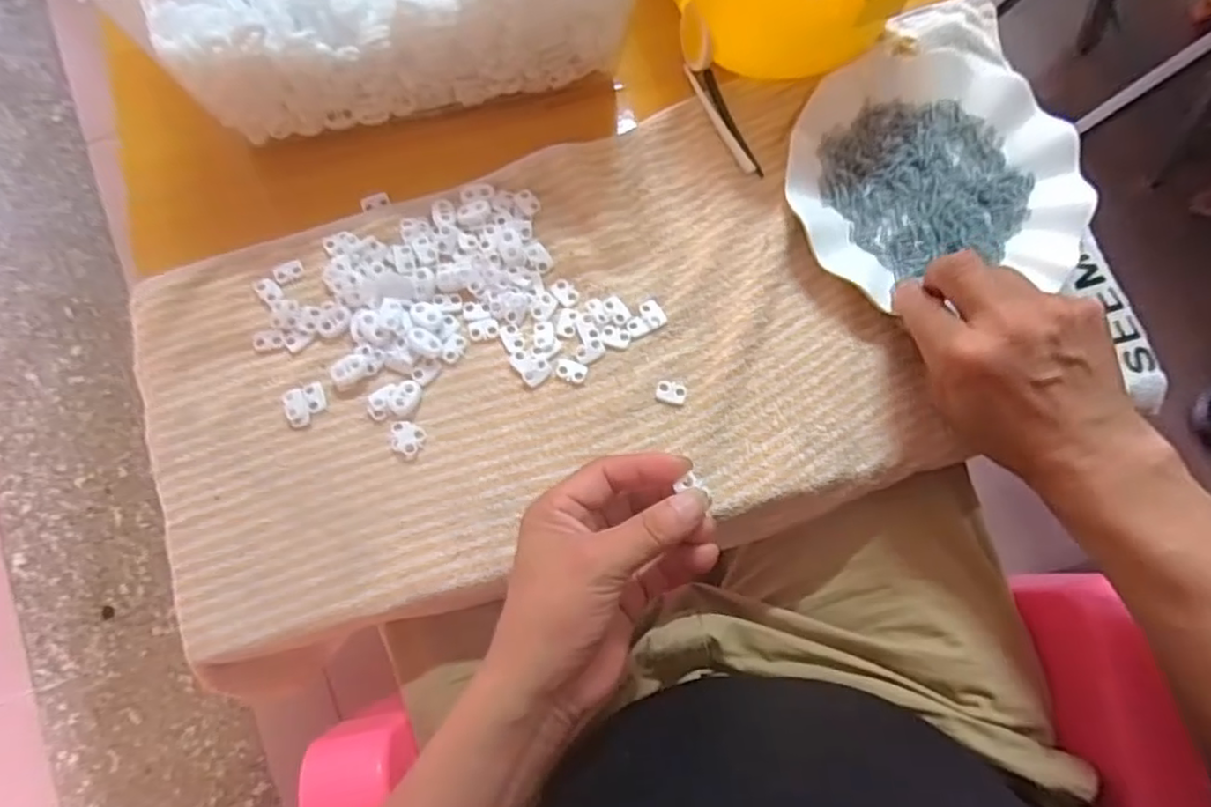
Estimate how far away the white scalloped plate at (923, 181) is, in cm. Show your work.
Opposite edges: (785, 194), (1096, 196)
Physical span across the view ≈ 19.7 cm
Apparent span = √((1096 - 785)² + (196 - 194)²) = 311 px
Focal length ≈ 650 px
Depth = focal length × physical span / apparent span = 650 × 19.7 / 311 = 41.2 cm
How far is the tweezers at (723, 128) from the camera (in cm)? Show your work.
Opposite edges: (697, 70), (750, 175)
Physical span across the view ≈ 7.9 cm
Apparent span = √((750 - 697)² + (175 - 70)²) = 118 px
Depth = focal length × physical span / apparent span = 650 × 7.9 / 118 = 43.5 cm
